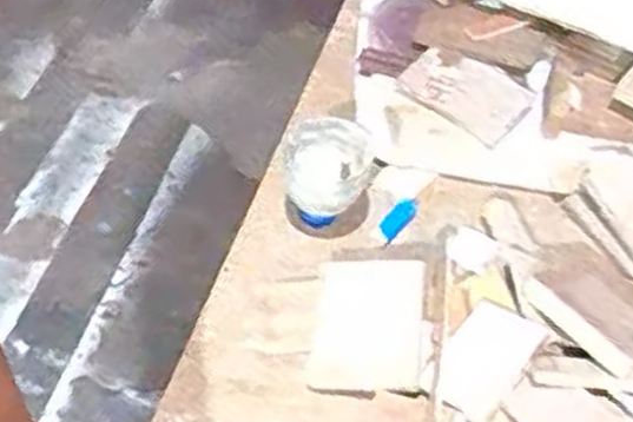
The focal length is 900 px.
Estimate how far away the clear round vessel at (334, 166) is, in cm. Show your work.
Endpoints: (322, 116), (322, 229)
Physical size ≈ 8.7 cm
Size in pixels = 229 − 116 = 113 px
Depth = focal length × physical size ÷ size in pixels = 900 × 8.7 ÷ 113 = 69.3 cm
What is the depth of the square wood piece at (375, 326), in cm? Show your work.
Endpoints: (368, 259), (368, 393)
Physical size ≈ 9.9 cm
Size in pixels = 393 − 259 = 134 px
Depth = focal length × physical size ÷ size in pixels = 900 × 9.9 ÷ 134 = 66.5 cm
